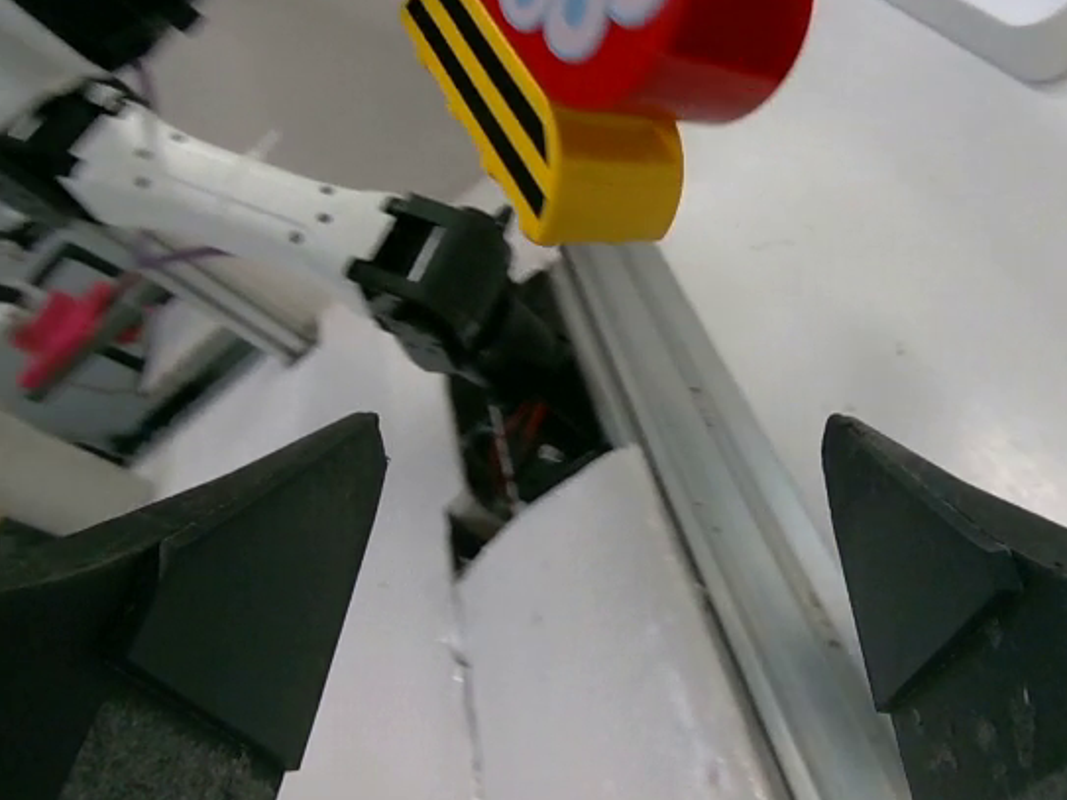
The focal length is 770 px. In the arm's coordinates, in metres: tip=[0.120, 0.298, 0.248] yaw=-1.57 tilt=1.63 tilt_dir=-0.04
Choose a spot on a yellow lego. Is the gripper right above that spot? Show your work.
Yellow lego: pixel (584, 177)
Spot straight below the gripper: (960, 744)
Error right in the picture ≈ 0.024 m (measured parallel to the ground, though from here the point appears left of the landing spot)
Error up in the picture ≈ 0.017 m
Picture right, in the arm's axes = (cos(yaw), sin(yaw)) = (cos(-1.57), sin(-1.57)) = (0.001, -1.000)
Picture up, in the arm's axes = (-sin(yaw), cos(yaw)) = (1.000, 0.001)
Move = error right × picture right + error up × picture up = 0.024 × (0.001, -1.000) + 0.017 × (1.000, 0.001) = (0.017, -0.024) m
Target = tip + move = (0.120, 0.298) + (0.017, -0.024) = (0.137, 0.274) m
Distance to move = √(0.017² + (-0.024)²) = 0.029 m
Lined up (within 0.02 m)? 0.029 ≥ 0.02, so no
